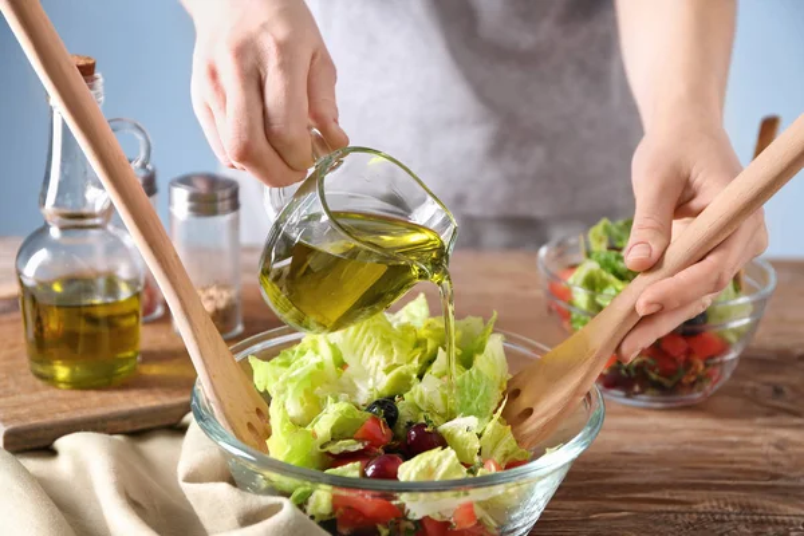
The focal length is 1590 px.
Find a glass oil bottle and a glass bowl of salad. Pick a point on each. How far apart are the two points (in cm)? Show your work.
Glass oil bottle: pixel (78, 271), depth ≈ 97.3 cm
Glass bowl of salad: pixel (672, 353), depth ≈ 94.3 cm
Difference across the image ≈ 36.1 cm
Depth difference = 97.3 - 94.3 = 3.0 cm
Total distance = √(difference across the image² + depth difference²) = √(36.1² + 3.0²) = 36.2 cm
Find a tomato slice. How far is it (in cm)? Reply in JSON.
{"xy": [366, 507], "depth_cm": 72.9}
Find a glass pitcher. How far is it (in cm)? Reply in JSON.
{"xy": [351, 239], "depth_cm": 74.9}
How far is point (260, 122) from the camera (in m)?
0.800
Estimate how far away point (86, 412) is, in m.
0.921
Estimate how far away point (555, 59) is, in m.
1.206
